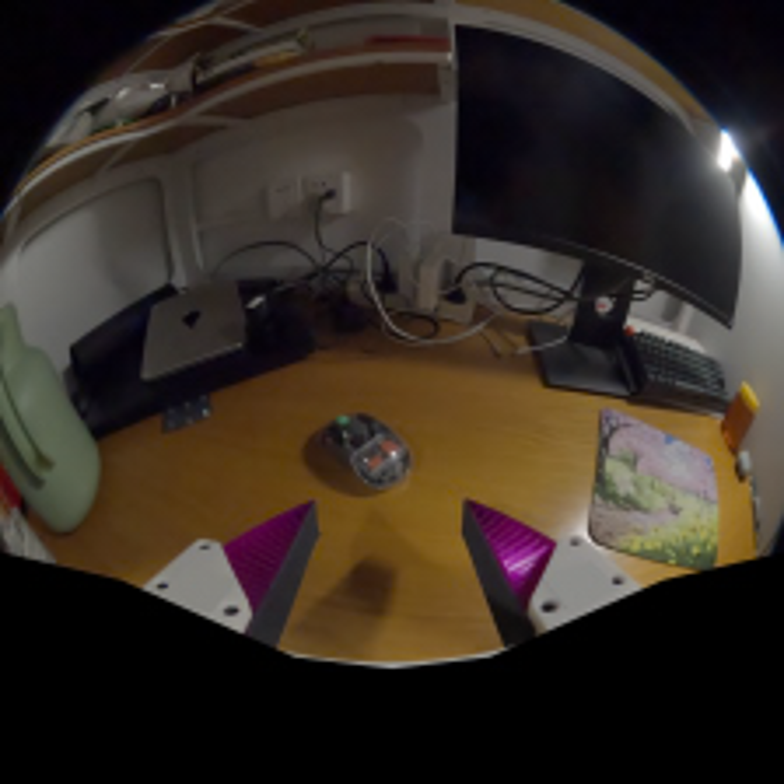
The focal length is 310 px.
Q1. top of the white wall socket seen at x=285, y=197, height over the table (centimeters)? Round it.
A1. It reaches 25 centimeters.

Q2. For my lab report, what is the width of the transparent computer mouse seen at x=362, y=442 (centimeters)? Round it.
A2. About 5 centimeters.

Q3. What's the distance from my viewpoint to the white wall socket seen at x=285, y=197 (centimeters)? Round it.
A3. Approximately 50 centimeters.

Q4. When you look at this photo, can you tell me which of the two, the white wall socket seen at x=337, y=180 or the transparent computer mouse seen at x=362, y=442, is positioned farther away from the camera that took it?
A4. The white wall socket is further away.

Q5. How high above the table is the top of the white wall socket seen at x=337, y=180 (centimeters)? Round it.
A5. Its top is 25 centimeters up.

